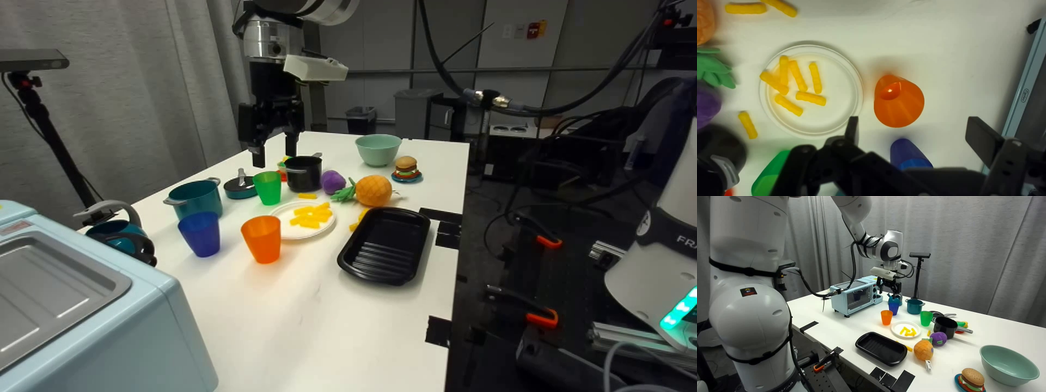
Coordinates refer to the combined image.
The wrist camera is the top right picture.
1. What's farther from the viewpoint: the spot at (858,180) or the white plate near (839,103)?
the white plate near (839,103)
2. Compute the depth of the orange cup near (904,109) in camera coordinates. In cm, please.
approx. 31.5 cm
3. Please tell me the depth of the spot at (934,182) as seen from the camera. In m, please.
approx. 0.086 m
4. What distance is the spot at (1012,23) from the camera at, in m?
approx. 0.356 m
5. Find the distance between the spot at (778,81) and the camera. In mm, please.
approx. 339 mm
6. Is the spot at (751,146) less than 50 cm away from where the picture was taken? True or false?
true
